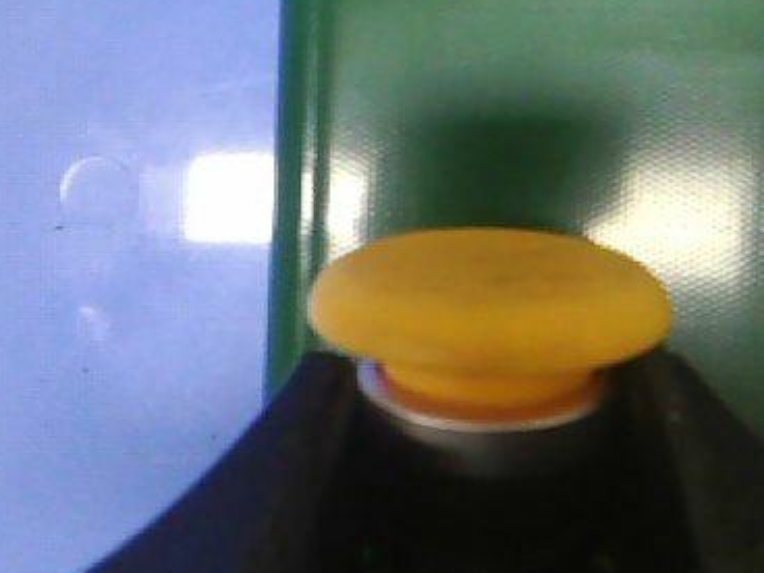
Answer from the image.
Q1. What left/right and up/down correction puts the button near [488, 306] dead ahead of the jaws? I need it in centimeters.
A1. right 0.0 / up 2.2

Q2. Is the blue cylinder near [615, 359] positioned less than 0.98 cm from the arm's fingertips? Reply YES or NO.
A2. Not in view.

